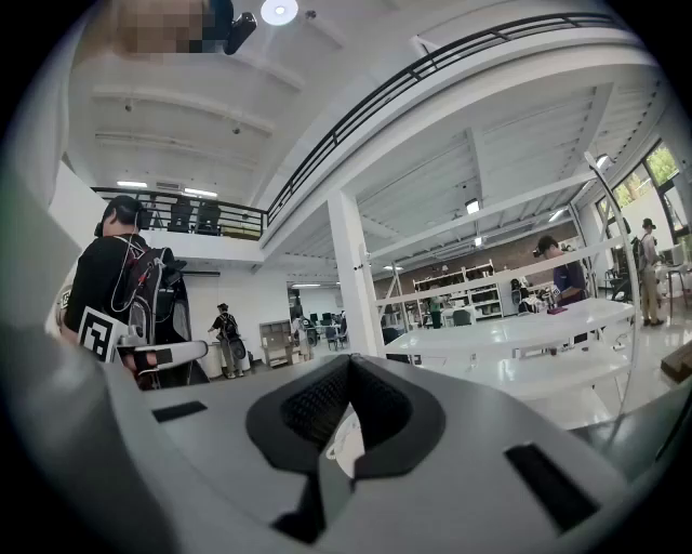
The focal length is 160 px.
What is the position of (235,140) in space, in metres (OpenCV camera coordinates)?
(-3.220, -3.833, 3.312)

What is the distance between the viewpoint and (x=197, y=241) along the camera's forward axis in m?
2.429

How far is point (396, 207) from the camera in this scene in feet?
8.428

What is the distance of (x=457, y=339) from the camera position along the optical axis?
1.108m

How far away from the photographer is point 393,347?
1.322m

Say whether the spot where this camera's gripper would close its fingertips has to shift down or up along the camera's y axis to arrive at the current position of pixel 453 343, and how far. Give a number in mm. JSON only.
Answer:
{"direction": "down", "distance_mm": 456}

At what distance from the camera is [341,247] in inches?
62.32

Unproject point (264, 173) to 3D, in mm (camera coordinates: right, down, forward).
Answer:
(-2312, -2784, 3804)

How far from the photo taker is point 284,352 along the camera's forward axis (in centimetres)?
442.9

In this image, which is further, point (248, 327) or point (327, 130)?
point (248, 327)

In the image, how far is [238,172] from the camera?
4.456m

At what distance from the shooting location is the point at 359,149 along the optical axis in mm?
1423

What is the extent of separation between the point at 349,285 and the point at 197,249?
304.9 centimetres

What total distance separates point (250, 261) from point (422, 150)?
11.303ft

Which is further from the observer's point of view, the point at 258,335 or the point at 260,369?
the point at 258,335

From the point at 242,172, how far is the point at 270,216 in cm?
284.6

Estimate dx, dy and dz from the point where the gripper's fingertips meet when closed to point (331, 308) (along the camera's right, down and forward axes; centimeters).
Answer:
(-67.7, 130.8, 634.3)

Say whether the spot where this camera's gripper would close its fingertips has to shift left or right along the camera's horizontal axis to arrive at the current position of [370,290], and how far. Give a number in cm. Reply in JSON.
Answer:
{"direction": "right", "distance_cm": 20.4}

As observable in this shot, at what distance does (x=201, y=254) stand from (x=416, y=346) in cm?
366.5

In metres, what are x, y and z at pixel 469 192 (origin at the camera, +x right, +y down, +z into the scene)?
(2.053, -1.404, 2.233)

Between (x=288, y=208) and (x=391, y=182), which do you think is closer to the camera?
(x=391, y=182)

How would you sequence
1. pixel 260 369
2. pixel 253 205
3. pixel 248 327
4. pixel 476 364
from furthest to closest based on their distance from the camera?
pixel 253 205 > pixel 248 327 > pixel 260 369 > pixel 476 364

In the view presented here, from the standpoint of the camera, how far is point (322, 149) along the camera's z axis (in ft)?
7.226

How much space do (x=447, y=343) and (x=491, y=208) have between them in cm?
99.3

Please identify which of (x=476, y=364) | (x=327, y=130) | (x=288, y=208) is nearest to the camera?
(x=476, y=364)

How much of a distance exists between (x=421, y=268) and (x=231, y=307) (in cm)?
605.3

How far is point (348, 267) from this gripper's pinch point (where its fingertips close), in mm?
1406
